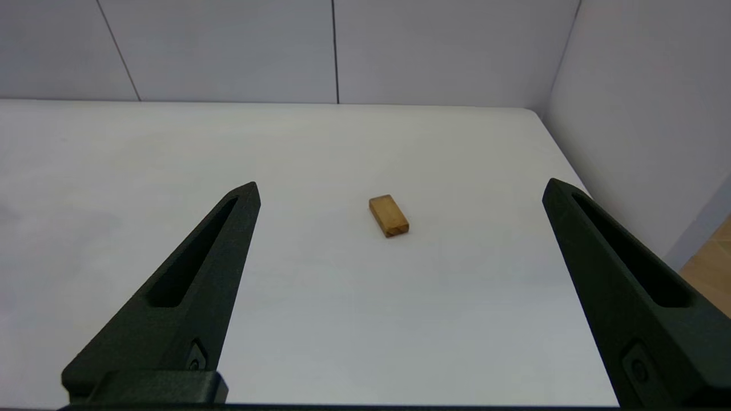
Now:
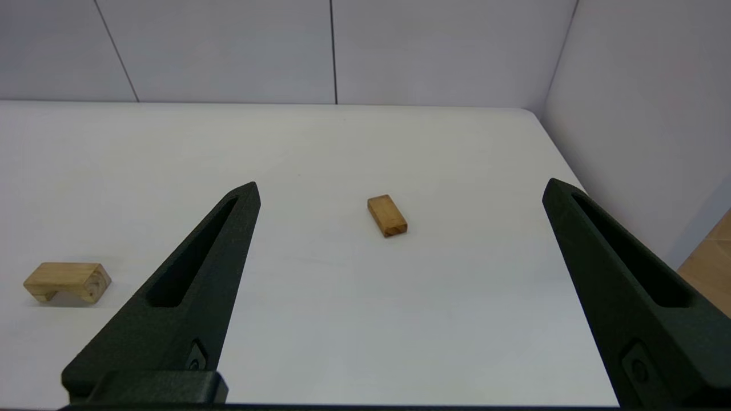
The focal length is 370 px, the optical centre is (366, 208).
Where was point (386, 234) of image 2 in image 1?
[387, 234]
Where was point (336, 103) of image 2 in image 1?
[337, 102]
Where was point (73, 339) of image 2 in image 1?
[74, 338]
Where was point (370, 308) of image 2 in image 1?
[371, 308]
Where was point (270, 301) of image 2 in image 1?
[271, 301]
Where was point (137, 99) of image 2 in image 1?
[139, 98]
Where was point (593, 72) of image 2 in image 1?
[596, 72]
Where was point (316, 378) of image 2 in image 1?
[317, 378]
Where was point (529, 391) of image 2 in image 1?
[531, 392]
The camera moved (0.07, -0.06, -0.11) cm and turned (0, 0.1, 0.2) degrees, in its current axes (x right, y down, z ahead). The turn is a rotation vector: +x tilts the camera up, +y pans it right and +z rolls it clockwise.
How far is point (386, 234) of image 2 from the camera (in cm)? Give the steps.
In image 1: (387, 234)
Lens distortion: small
With the camera's turn undone = (387, 234) rotated by (0, -0.1, -0.2) degrees = (386, 234)
Parallax in x = 386 - 386 = 0 px, too small to triangulate
Depth by eye ≈ 43.2 cm
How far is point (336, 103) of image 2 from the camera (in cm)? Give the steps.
In image 1: (337, 102)
Lens distortion: small
With the camera's turn undone = (337, 102) rotated by (0, -0.1, -0.2) degrees = (336, 102)
Parallax in y = 102 - 103 = -1 px, too small to triangulate
Depth by eye ≈ 72.3 cm
